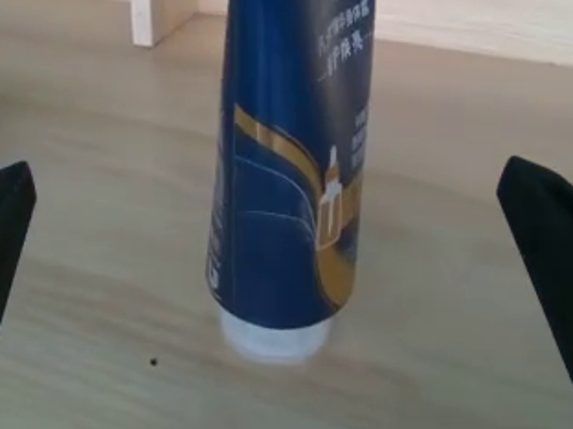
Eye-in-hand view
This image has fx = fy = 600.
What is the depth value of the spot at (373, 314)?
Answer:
27 centimetres
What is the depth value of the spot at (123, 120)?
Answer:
40 centimetres
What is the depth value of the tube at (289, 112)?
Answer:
16 centimetres
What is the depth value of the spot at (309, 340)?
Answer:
23 centimetres
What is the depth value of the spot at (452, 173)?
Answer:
37 centimetres
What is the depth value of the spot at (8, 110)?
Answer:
40 centimetres
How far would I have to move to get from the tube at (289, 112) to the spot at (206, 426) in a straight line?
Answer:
12 centimetres
